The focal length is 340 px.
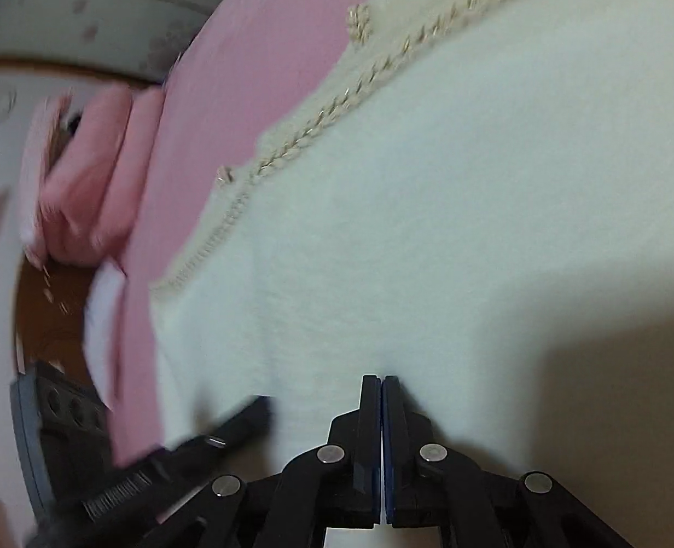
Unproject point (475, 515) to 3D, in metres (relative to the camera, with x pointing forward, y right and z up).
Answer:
(0.049, 0.026, -0.048)

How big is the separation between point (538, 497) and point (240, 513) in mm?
67

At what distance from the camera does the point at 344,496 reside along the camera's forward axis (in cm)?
6.5

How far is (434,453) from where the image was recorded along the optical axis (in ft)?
0.233

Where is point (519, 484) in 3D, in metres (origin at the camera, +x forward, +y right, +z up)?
(0.057, 0.041, -0.048)

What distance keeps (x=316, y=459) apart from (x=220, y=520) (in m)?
0.029

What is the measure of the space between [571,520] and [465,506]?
0.026 meters

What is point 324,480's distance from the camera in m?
0.067

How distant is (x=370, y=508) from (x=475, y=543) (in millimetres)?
26

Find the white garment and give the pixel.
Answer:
(476, 202)

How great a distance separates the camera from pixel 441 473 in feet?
0.210

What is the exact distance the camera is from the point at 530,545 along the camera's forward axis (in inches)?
1.72

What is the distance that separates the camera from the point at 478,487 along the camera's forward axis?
0.058m

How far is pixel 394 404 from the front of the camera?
0.097 m

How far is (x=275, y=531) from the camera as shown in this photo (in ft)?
0.165
